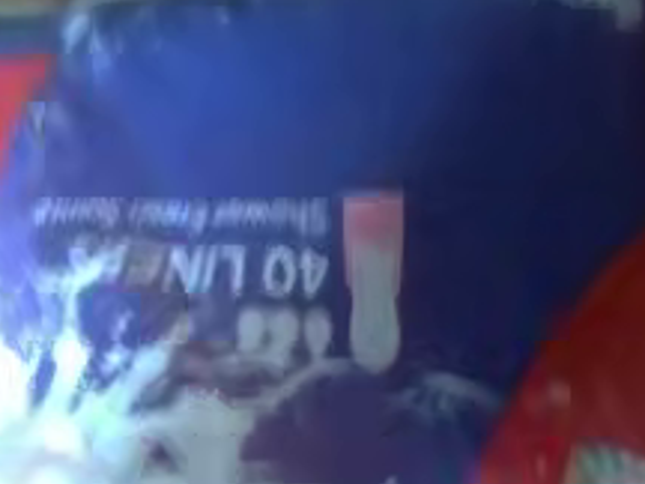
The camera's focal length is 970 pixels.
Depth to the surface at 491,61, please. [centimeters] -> 10.3
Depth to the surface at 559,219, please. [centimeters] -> 10.1
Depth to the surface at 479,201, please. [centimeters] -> 10.4
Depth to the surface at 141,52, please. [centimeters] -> 12.7
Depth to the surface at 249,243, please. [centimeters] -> 11.8
